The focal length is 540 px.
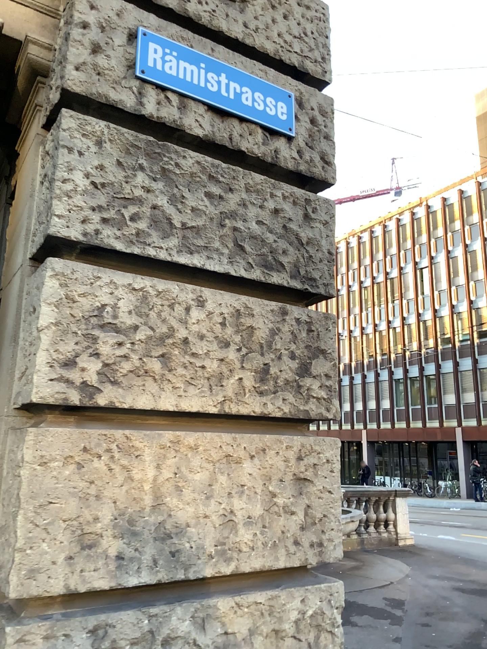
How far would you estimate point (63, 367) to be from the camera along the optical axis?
1577mm

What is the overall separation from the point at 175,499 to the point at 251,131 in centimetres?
141

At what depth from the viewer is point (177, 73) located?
199 centimetres

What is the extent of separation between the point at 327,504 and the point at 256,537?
0.32 metres

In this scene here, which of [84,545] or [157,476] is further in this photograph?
[157,476]

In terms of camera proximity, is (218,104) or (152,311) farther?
(218,104)

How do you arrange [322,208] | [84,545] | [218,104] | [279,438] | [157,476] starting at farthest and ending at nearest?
[322,208]
[218,104]
[279,438]
[157,476]
[84,545]

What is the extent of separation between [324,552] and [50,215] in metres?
1.49

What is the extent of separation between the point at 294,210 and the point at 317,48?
0.83 m

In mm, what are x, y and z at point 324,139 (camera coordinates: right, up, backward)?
(355, 770, -2322)

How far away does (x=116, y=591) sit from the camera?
5.34ft

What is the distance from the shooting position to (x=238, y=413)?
1878mm

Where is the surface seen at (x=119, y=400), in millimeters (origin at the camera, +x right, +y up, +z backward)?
(-379, -255, -1654)

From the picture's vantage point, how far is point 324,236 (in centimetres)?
224

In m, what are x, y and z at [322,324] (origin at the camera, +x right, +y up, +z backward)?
(0.32, -0.03, -2.13)

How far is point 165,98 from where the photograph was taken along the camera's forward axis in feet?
6.40

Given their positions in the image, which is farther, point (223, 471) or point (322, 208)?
point (322, 208)

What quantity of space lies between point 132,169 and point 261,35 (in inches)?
37.1

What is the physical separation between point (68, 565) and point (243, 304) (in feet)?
3.31

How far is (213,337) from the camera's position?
1.88 meters

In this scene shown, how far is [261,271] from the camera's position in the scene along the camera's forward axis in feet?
6.69

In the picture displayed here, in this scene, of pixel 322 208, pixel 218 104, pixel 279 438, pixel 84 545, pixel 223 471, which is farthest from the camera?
pixel 322 208

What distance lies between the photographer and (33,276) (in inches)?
72.0
